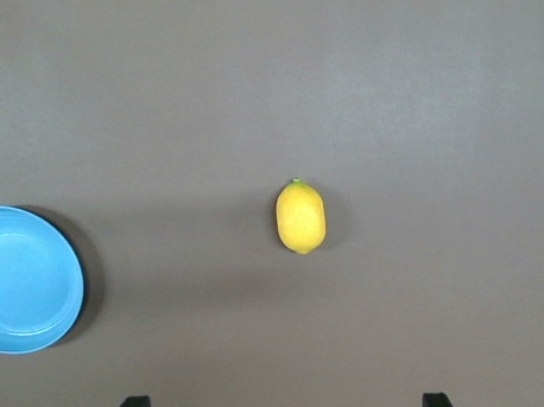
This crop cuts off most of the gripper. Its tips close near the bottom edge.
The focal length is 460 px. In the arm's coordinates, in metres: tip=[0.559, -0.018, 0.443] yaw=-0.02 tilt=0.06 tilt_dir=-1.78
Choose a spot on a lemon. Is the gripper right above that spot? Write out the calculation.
Lemon: at (301, 220)
Where the gripper would land: (309, 228)
Error right in the picture ≈ -0.010 m
Error up in the picture ≈ 0.011 m
Picture right, in the arm's axes = (cos(yaw), sin(yaw)) = (cos(-0.02), sin(-0.02)) = (1.000, -0.020)
Picture up, in the arm's axes = (-sin(yaw), cos(yaw)) = (0.020, 1.000)
Move = error right * picture right + error up * picture up = -0.010 * (1.000, -0.020) + 0.011 * (0.020, 1.000) = (-0.010, 0.011) m
Goal = tip + move = (0.559, -0.018) + (-0.010, 0.011) = (0.549, -0.007) m
Distance to move = sqrt((-0.010)^2 + 0.011^2) = 0.015 m
Lined up (within 0.02 m)? 0.015 < 0.02, so yes
